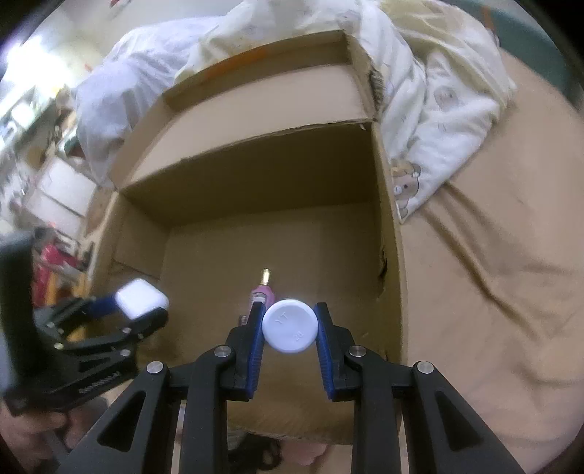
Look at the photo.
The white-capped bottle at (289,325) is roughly 0.025m across.
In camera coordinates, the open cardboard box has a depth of 0.194m.
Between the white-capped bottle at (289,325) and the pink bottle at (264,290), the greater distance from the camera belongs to the pink bottle.
